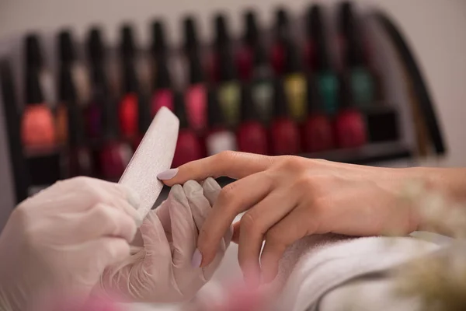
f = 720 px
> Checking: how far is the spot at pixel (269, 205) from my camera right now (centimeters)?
31.3
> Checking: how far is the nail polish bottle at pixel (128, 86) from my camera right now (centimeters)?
57.9
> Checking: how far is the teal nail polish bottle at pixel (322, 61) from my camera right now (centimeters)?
60.1
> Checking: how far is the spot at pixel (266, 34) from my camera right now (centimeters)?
62.0
